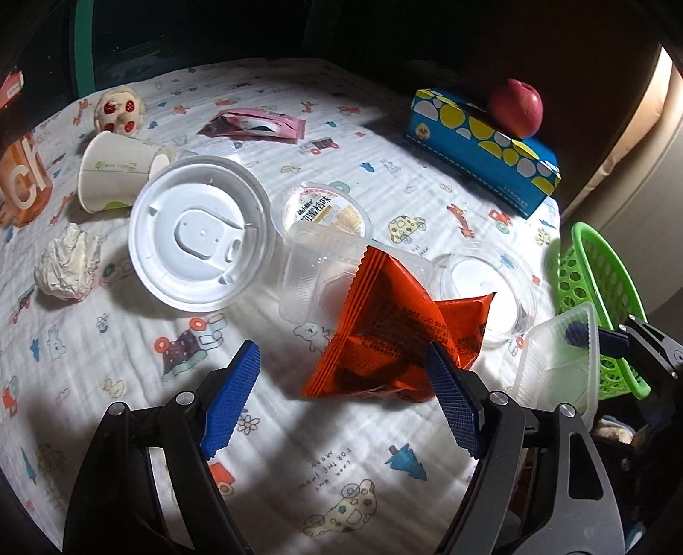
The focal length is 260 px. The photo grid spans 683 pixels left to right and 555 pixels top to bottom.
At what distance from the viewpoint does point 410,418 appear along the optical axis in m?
0.139

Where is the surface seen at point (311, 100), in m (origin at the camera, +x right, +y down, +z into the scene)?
(-0.054, -0.295, 0.369)

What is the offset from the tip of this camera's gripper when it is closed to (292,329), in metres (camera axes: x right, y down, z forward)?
(-0.032, -0.002, 0.028)

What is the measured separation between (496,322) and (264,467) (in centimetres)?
19.9

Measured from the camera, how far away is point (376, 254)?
109 mm

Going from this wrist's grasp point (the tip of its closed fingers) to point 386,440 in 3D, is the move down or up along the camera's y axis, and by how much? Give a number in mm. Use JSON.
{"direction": "down", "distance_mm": 60}

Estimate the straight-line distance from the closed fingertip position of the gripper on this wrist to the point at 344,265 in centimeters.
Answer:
4.2

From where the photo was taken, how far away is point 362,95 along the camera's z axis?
0.432 metres

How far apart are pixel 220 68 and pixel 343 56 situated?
35.8cm

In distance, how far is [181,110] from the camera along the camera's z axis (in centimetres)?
28.9

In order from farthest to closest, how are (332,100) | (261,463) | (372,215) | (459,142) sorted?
(332,100) > (459,142) > (372,215) > (261,463)

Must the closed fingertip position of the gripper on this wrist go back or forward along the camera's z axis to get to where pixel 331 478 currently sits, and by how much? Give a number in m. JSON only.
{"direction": "back", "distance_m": 0.019}

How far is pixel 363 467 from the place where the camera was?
0.387 feet

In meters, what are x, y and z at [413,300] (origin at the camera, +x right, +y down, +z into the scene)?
(0.030, 0.011, 0.111)

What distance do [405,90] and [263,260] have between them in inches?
24.43

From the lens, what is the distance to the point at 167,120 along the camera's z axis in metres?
0.271

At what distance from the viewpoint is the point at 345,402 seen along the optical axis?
0.139 meters

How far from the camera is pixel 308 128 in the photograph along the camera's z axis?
30.5 cm

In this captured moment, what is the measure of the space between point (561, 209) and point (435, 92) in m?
0.323

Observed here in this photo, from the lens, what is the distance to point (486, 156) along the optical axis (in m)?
0.279

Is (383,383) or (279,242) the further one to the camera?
(279,242)

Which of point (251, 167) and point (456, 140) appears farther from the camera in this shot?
point (456, 140)

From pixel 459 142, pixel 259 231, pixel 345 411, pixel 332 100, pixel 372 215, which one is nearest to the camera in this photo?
pixel 345 411

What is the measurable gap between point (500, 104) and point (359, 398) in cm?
35.2

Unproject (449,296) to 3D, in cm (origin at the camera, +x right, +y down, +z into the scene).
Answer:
(8.4, 1.6, 19.8)

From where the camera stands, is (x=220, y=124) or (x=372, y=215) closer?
(x=372, y=215)

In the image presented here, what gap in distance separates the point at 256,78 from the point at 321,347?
541 mm
